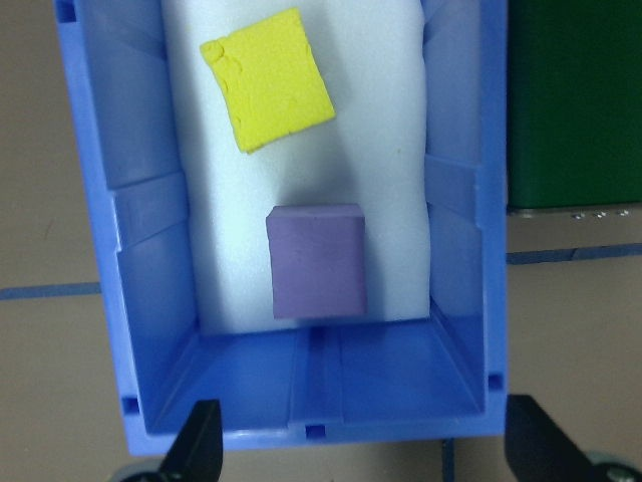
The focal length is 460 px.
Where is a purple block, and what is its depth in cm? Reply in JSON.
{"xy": [318, 260], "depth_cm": 28.0}
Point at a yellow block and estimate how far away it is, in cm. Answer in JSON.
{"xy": [266, 78], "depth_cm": 28.3}
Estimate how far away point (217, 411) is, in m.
0.136
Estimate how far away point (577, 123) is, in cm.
28.4
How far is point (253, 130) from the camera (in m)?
0.289
